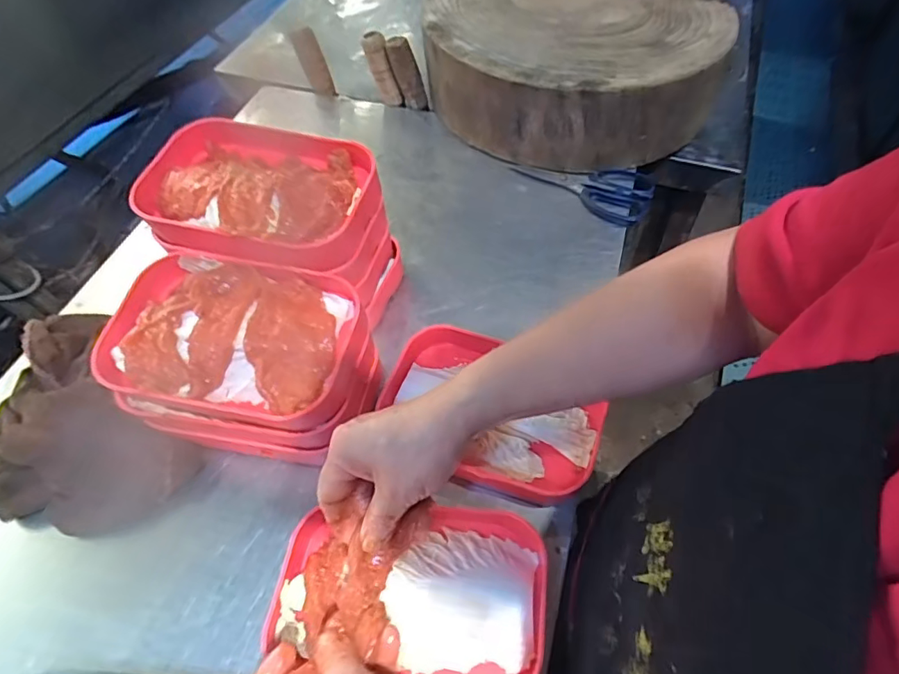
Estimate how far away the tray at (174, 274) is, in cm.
40.6
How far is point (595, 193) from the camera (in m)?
0.620
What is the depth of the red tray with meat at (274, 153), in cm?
43.9
